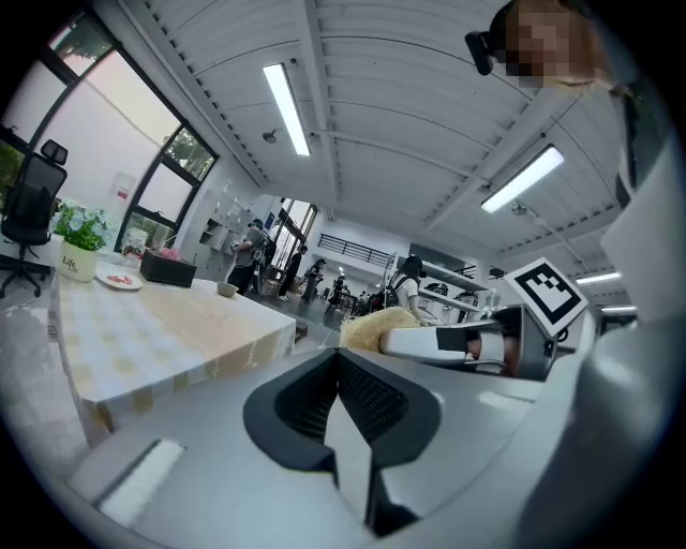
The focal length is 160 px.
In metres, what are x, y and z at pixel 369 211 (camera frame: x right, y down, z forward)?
(0.622, -1.204, 3.128)

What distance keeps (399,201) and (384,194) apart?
0.31 meters

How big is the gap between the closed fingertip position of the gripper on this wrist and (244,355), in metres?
0.40

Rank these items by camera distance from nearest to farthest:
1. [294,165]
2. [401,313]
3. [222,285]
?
[401,313] < [222,285] < [294,165]

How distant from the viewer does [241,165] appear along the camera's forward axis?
105.86 inches

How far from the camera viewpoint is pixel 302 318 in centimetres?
312.1

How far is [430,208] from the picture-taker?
2.63 metres

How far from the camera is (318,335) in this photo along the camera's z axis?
9.858 feet

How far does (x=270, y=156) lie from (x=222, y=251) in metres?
1.99

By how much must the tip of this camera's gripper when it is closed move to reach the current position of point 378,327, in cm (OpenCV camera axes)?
(3.2, 0.3, 4.4)

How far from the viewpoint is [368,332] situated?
0.503 ft

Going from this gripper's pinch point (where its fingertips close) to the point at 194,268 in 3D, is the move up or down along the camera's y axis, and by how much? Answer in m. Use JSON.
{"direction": "up", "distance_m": 0.065}

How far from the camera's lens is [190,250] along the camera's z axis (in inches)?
78.54

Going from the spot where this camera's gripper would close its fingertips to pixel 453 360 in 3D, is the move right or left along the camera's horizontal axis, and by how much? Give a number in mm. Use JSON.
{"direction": "right", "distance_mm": 75}

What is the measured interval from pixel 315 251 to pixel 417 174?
12.522ft

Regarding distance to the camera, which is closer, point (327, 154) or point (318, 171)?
point (327, 154)

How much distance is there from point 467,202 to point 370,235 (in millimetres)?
3437

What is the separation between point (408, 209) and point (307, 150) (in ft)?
7.01

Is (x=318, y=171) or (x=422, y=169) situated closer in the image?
(x=422, y=169)

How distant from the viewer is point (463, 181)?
1741 millimetres

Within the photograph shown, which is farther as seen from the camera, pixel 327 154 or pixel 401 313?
pixel 327 154

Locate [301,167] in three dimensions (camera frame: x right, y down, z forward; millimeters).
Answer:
(-689, -1945, 2700)

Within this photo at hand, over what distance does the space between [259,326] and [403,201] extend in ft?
9.99

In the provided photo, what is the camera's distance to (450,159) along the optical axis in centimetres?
153.5

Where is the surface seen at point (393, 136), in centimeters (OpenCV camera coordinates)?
(67.4, -163.9, 157.5)

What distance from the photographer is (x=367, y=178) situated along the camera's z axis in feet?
8.20

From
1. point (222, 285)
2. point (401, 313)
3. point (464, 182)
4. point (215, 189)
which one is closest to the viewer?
point (401, 313)
